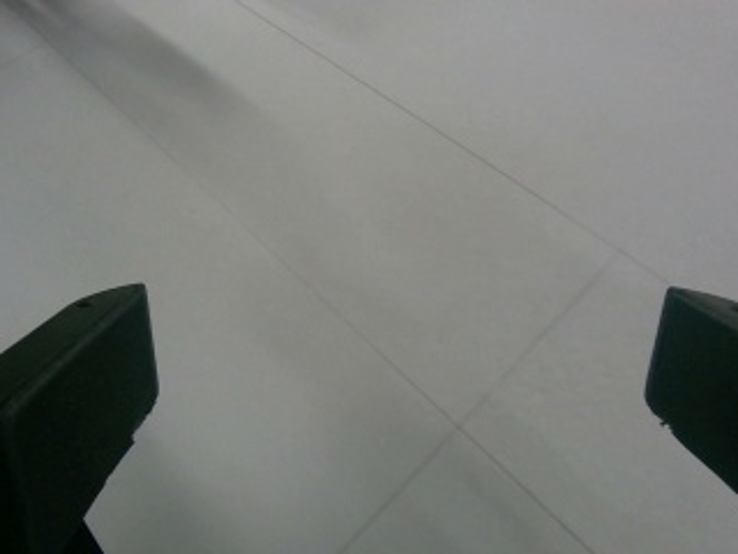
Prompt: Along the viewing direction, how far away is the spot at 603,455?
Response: Maybe 0.161m.

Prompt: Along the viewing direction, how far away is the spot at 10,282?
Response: Maybe 0.207m.

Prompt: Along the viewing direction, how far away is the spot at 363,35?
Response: Maybe 0.261m.

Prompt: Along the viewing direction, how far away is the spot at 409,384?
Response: Maybe 0.176m.

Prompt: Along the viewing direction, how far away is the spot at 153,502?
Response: Maybe 0.164m.

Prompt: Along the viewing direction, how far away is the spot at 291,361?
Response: Maybe 0.182m.

